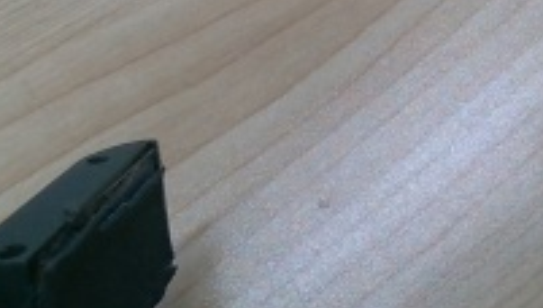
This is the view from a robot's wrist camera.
estimated depth of the point at (422, 106) = 12.3 cm
distance from camera to the point at (228, 193) = 12.0 cm
depth of the point at (22, 185) = 12.6 cm
the point at (98, 25) range from camera = 14.3 cm
the point at (344, 193) ↔ the point at (339, 260) distance = 1.4 cm
